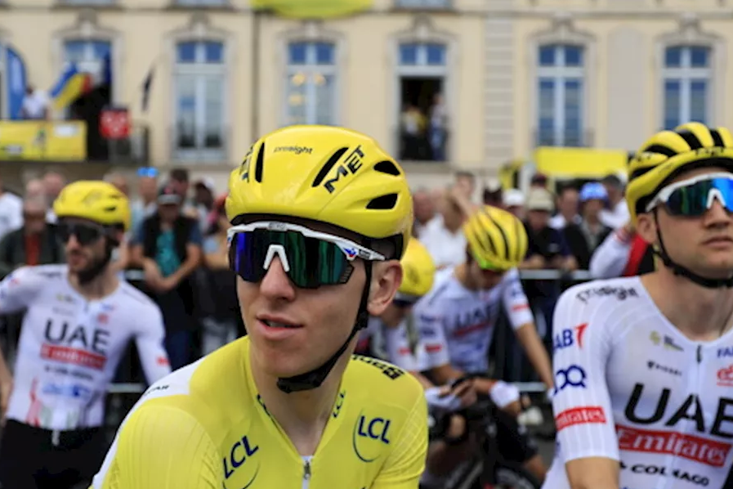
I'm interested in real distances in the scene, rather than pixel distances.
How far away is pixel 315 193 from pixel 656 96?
3129 centimetres

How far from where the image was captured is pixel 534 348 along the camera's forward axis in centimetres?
640

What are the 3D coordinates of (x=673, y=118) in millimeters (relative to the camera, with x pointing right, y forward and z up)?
(7981, 32552, 3287)

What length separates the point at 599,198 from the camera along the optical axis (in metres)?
11.8

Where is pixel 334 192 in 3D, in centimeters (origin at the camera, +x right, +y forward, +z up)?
(-6, 229, 10)

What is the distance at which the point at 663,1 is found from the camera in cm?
3205

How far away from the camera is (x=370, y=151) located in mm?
2413

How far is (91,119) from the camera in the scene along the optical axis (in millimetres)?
29912

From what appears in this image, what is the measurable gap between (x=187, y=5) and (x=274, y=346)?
3017 cm

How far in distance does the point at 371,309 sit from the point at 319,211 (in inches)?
11.1

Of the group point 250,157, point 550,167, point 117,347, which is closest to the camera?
point 250,157

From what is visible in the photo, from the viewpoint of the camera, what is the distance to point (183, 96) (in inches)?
1266

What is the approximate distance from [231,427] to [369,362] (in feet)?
1.78

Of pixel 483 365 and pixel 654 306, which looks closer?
pixel 654 306

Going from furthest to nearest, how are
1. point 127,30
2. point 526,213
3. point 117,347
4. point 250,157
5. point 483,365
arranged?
point 127,30 > point 526,213 > point 483,365 > point 117,347 > point 250,157

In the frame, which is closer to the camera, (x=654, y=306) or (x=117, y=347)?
(x=654, y=306)

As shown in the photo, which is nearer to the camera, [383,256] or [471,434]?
[383,256]

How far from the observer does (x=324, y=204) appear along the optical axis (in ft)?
7.47

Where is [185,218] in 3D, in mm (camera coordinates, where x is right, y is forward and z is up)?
(-1559, 10613, 222)

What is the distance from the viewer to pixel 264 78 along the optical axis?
32.0 metres

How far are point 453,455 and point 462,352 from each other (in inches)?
24.6

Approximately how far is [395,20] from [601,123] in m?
5.93

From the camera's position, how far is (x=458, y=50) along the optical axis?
32.0 metres
